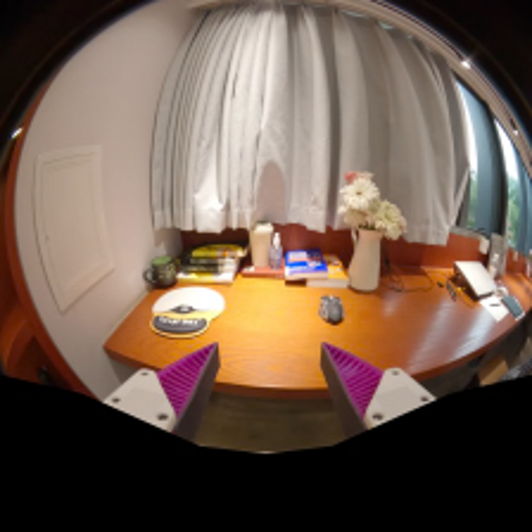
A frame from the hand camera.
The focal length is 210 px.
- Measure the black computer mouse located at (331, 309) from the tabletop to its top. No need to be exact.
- It's 4 cm tall.
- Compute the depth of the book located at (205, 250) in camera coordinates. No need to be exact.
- The depth is 78 cm.
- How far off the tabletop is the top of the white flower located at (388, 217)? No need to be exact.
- It reaches 30 cm.
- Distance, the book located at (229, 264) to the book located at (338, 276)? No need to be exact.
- 39 cm or so.
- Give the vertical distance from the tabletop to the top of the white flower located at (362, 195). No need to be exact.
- Its top is 37 cm up.
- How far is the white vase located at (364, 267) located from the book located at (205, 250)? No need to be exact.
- 59 cm
